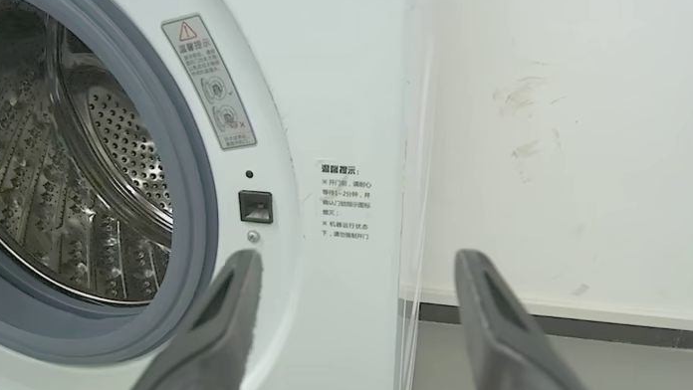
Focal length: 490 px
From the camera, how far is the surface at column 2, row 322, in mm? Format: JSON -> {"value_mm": 432}
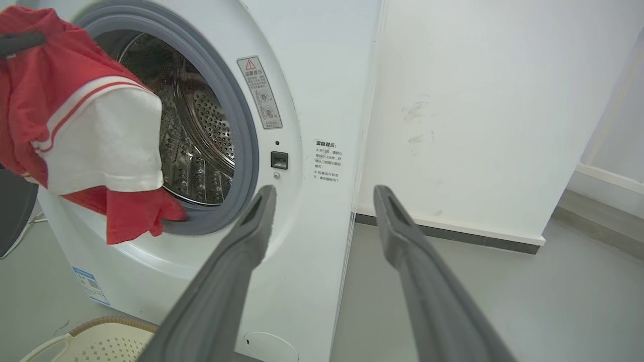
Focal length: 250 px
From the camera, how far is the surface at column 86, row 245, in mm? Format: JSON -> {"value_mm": 479}
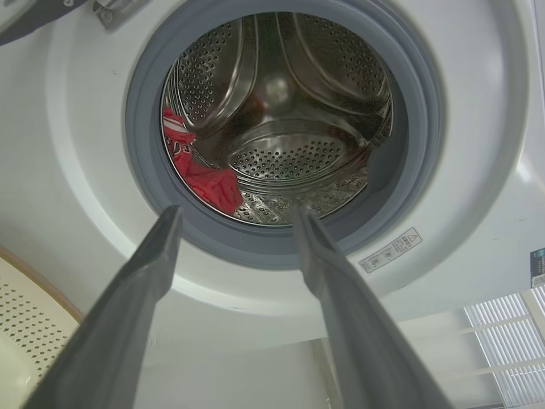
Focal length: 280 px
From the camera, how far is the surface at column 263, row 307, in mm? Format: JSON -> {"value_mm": 437}
